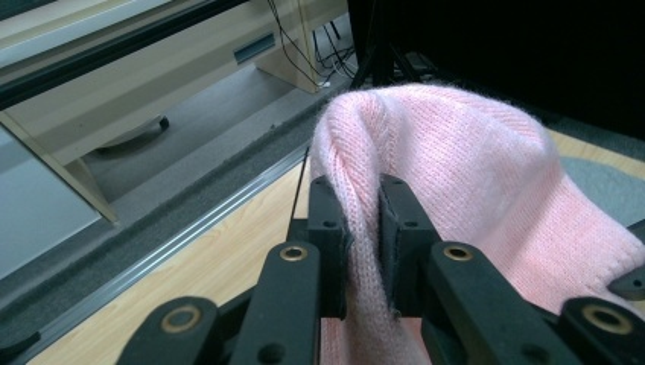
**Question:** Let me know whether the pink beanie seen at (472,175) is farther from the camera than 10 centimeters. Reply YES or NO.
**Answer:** YES

